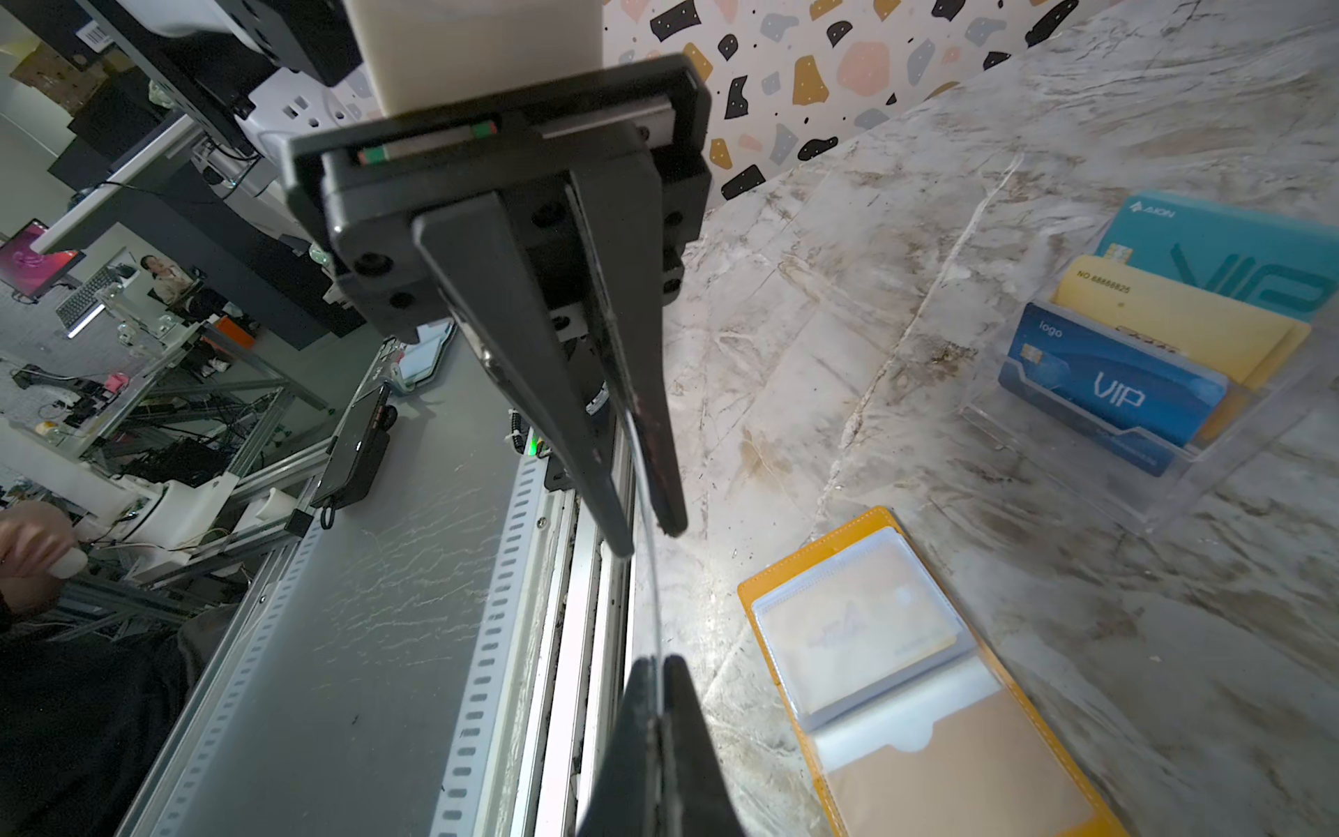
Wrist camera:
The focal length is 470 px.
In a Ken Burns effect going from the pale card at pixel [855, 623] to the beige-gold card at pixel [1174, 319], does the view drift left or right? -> right
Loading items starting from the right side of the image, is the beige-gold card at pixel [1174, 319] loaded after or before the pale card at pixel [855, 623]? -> before
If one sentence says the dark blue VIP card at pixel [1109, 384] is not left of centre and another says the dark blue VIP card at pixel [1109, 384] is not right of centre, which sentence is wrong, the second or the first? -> the second
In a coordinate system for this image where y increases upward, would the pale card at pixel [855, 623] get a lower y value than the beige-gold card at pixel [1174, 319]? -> yes
